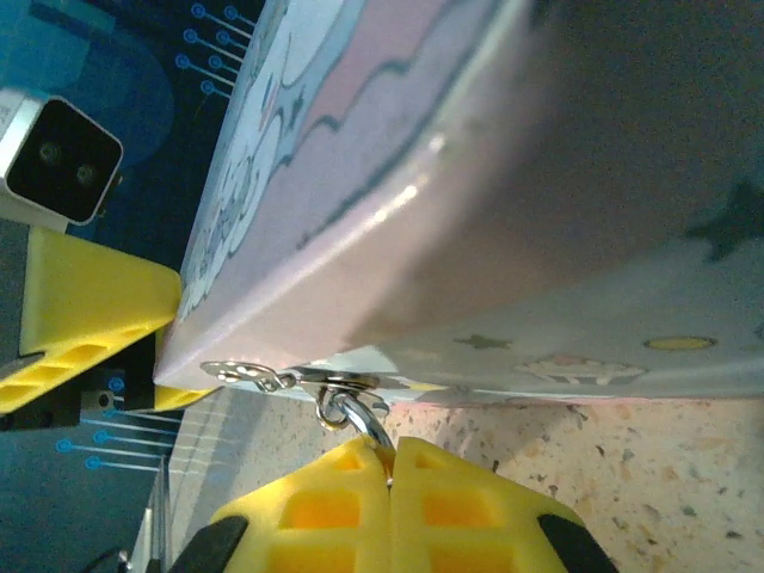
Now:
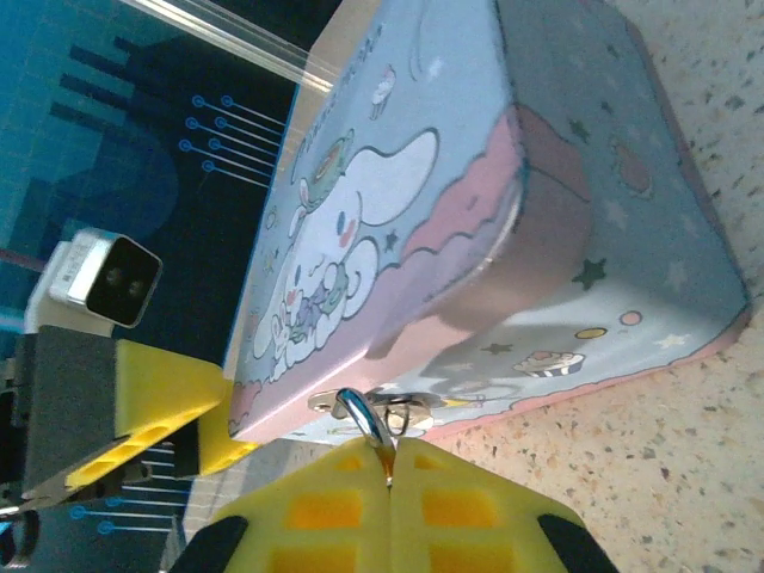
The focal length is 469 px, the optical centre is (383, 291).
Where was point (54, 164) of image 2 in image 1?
[34, 72]
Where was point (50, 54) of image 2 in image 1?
out of view
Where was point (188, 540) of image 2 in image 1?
[170, 484]
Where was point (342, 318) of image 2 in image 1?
[228, 252]
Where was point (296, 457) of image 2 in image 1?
[268, 420]
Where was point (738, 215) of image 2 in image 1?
out of view
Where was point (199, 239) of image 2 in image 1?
[196, 169]
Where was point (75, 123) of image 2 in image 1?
[57, 26]
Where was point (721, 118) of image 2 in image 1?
out of view
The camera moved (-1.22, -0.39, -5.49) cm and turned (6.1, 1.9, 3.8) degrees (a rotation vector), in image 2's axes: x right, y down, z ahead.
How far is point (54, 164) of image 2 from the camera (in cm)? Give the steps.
Match in image 1: (34, 72)
Lens distortion: small
With the camera's turn undone = (34, 72) rotated by (-6.1, -1.9, -3.8) degrees = (12, 149)
Parallax in x = 12 - 54 = -42 px
Pixels from centre = 12 - 383 = -371 px
Depth = (focal length * move right - pixels from centre * move ahead) / parallax = (469 * (-1.22) - (-371) * (-5.49)) / (-42) = (-572.18 - 2036.79) / (-42) = -2608.97 / (-42) = 62.1 cm
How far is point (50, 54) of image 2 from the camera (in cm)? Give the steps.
Match in image 1: out of view, so can't triangulate
Depth ≈ 63.4 cm
